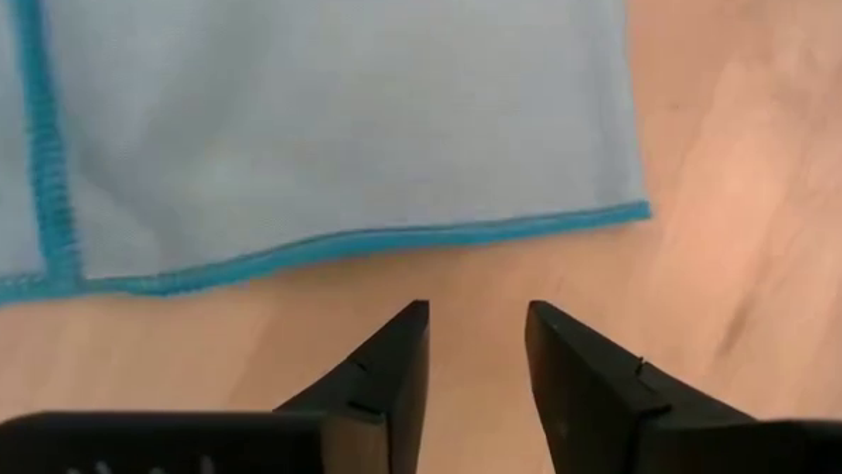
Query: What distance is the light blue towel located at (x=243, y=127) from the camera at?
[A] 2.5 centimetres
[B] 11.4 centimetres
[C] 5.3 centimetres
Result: B
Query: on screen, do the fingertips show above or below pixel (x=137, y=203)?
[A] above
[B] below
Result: B
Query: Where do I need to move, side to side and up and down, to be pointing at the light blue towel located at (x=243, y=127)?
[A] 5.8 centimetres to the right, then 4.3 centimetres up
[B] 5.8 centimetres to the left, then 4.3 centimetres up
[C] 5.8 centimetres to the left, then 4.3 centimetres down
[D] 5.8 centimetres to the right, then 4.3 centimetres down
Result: B
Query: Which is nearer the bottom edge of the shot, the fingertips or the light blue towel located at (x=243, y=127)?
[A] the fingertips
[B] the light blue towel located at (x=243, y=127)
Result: A
